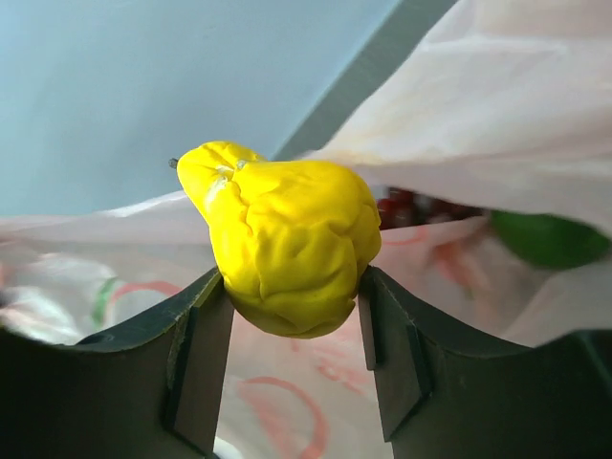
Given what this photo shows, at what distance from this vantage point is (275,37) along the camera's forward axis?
545 mm

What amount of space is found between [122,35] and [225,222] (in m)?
0.502

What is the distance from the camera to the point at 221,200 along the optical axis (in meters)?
0.118

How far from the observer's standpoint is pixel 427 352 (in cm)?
6.8

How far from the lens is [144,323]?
78mm

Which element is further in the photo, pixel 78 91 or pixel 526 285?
pixel 78 91

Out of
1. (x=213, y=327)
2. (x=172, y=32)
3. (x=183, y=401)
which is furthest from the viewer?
(x=172, y=32)

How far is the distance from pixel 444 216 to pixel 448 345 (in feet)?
0.931

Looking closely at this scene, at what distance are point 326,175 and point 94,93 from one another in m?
0.542

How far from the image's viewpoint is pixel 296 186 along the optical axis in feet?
0.369

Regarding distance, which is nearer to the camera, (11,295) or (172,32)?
(11,295)

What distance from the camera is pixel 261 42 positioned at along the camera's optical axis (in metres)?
0.544

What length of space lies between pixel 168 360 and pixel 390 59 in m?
0.508

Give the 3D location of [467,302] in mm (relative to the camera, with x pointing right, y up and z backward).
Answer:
(135, -62, -315)

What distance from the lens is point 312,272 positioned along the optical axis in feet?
0.343

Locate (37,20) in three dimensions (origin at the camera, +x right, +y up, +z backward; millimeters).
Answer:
(-327, 253, -451)

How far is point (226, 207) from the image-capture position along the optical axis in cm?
11.5

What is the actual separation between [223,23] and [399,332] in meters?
0.545

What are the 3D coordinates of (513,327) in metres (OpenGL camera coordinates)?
(0.164, -0.078, -0.295)

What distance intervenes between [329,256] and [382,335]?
2.5cm

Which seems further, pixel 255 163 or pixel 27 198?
pixel 27 198

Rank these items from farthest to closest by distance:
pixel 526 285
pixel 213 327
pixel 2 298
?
pixel 526 285 → pixel 2 298 → pixel 213 327

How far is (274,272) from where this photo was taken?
0.339ft
